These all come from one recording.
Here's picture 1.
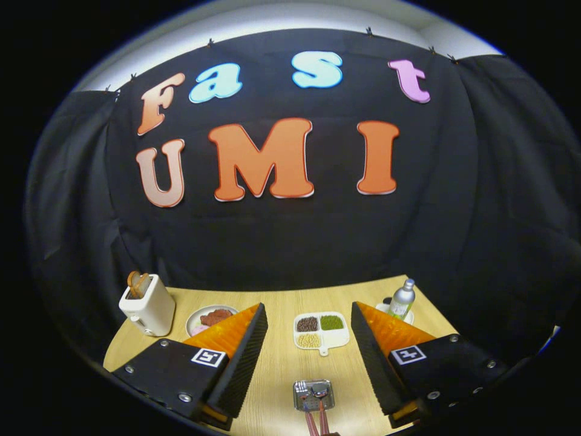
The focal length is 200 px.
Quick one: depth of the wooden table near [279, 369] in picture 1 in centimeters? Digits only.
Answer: 34.2
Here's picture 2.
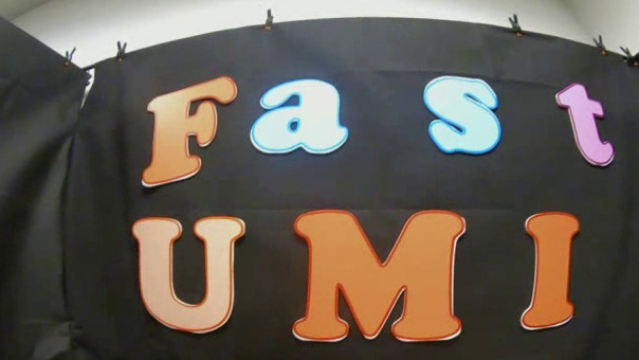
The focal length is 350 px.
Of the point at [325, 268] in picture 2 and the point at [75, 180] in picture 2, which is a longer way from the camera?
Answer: point at [75, 180] in picture 2
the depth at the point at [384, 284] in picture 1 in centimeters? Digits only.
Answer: 65.9
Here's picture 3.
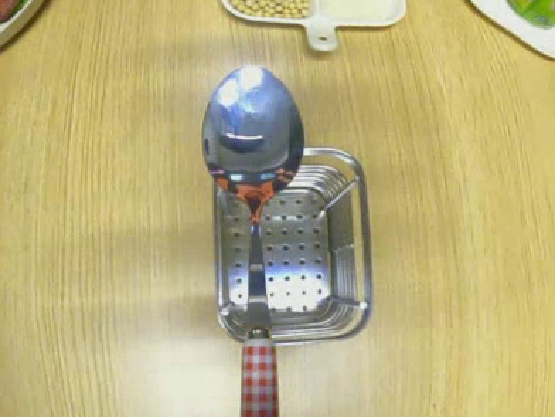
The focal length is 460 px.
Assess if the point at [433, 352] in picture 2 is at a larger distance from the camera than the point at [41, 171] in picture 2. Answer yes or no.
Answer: no
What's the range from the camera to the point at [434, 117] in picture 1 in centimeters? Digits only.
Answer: 51.5
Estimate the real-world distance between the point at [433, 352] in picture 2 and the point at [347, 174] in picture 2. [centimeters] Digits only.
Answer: 47.9
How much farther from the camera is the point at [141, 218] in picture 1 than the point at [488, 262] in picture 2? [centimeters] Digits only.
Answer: 14.8
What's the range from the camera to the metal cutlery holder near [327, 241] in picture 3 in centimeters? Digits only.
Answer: 31.8
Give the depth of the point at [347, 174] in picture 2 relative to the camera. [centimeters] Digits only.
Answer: 75.6
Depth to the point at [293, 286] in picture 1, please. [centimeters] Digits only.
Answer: 82.3
